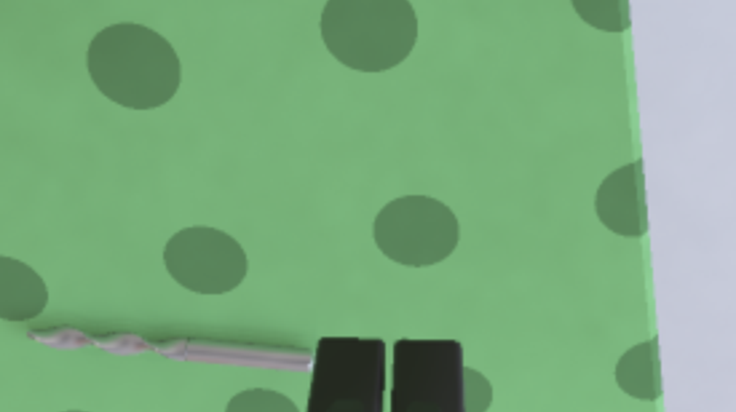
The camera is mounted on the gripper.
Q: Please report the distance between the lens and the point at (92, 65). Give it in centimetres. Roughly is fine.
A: 16 centimetres.
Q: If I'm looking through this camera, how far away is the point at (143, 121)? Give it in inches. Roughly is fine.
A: 6 inches.
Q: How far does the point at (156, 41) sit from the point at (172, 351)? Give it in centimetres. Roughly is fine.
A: 7 centimetres.
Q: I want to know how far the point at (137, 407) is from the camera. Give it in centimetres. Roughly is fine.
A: 21 centimetres.
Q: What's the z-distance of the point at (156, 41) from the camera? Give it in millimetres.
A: 156 millimetres.
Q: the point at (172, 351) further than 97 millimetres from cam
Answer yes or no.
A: Yes.
